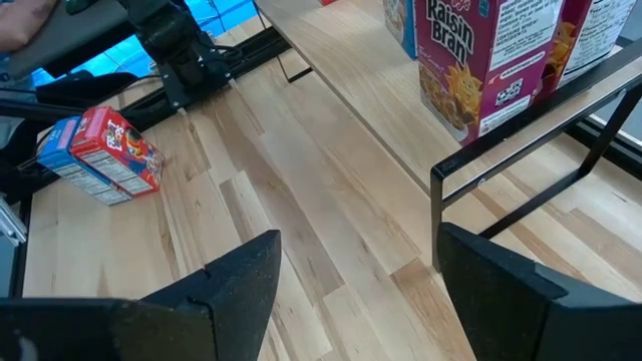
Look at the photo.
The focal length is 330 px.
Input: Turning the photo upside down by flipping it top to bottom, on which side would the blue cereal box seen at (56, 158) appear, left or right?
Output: left
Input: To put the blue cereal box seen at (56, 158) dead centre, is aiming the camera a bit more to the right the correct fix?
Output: no
